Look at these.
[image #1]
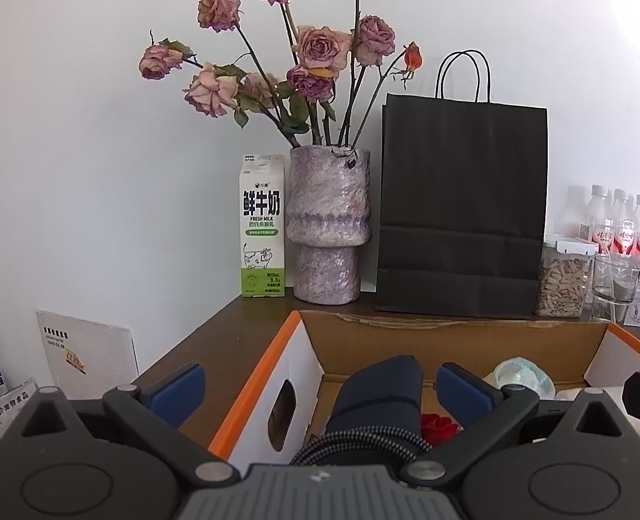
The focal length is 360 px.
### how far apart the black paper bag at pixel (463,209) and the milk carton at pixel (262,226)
Roughly 0.311 meters in a straight line.

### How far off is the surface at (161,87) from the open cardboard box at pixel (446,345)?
It comes to 0.724 meters.

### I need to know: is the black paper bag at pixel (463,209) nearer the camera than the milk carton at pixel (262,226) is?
Yes

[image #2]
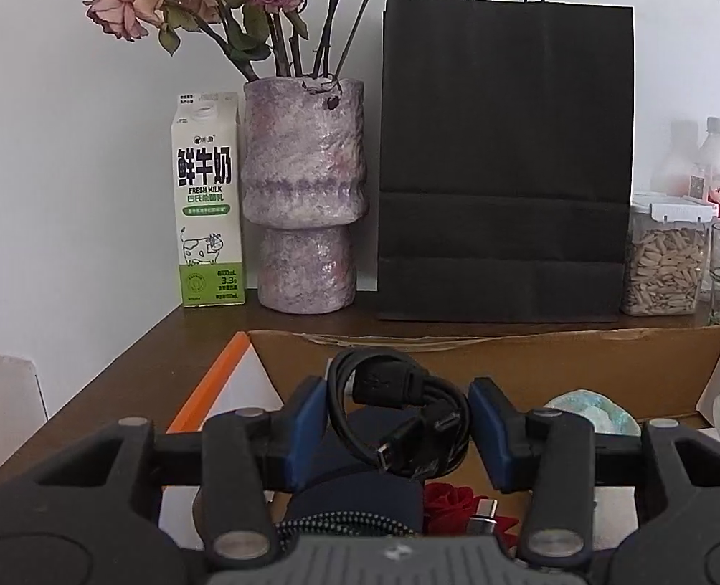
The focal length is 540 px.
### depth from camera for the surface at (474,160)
About 0.499 meters.

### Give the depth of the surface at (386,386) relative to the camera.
0.158 meters or so.

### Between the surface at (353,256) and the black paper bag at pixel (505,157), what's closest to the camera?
The black paper bag at pixel (505,157) is in front.

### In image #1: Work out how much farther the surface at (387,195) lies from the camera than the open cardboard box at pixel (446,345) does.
0.202 meters behind.

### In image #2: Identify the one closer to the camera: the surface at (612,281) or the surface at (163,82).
That's the surface at (612,281).

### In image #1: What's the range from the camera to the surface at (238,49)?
It's about 0.610 meters away.

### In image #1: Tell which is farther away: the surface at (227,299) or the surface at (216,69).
The surface at (227,299) is deeper.

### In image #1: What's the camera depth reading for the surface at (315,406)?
It's about 0.283 meters away.

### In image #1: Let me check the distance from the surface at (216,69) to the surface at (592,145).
I get 0.658 meters.

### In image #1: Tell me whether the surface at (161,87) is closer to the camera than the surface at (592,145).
No

